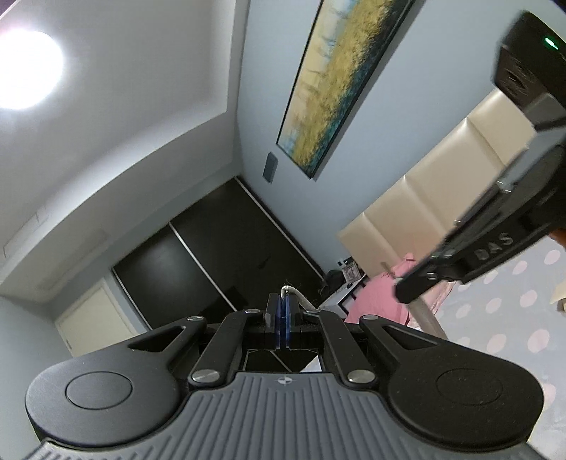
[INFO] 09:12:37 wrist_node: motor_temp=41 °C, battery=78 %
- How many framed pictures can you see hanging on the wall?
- There is one framed picture on the wall.
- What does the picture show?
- It shows a tilted view of a bedroom with a padded cream headboard, a bed with spotted bedding, a painting on a pale wall and dark panels at the back, with black gripper parts in the foreground.
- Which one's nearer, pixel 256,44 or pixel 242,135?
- Pixel 256,44 is in front.
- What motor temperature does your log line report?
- The log line reports a motor temperature of 41 °C.
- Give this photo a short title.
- Tilted bedroom view past a black gripper
